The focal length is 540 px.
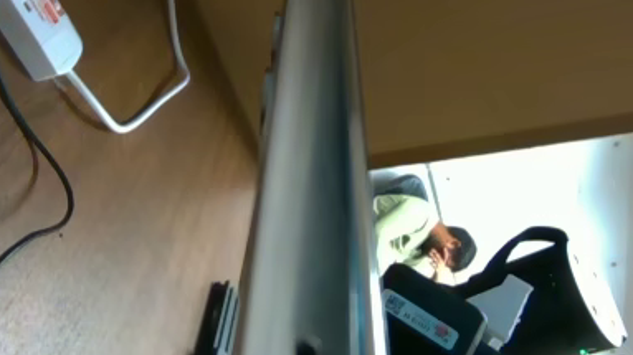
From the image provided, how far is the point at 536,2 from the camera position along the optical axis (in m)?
0.736

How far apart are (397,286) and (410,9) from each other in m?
0.638

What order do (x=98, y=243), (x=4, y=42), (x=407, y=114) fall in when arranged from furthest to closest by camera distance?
(x=407, y=114) → (x=98, y=243) → (x=4, y=42)

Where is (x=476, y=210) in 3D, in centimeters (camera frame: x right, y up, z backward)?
(92.4, -19.1, -308.9)

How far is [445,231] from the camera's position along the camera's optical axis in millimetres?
2660

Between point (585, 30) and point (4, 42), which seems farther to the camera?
point (585, 30)

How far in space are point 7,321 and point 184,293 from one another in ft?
0.834

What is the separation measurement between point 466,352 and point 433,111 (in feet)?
2.324

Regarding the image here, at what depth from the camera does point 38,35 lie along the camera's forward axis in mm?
429

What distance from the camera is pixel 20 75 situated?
436mm

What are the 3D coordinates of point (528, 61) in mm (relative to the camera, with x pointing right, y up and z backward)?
(315, 172, -792)

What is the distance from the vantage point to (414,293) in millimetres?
203

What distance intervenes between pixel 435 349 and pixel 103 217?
38.8 cm

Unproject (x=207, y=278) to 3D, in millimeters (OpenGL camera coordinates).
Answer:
(-138, -128, -683)

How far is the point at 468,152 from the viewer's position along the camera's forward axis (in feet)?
2.964

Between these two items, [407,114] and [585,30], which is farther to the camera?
[407,114]

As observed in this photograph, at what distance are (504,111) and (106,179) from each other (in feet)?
2.007

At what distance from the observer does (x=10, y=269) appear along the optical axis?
1.273 ft

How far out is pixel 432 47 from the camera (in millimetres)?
798

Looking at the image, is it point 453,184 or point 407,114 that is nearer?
point 407,114

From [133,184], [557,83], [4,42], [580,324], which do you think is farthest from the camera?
[557,83]

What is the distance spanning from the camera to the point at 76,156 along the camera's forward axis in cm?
48.3

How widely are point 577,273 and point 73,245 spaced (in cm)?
38.7
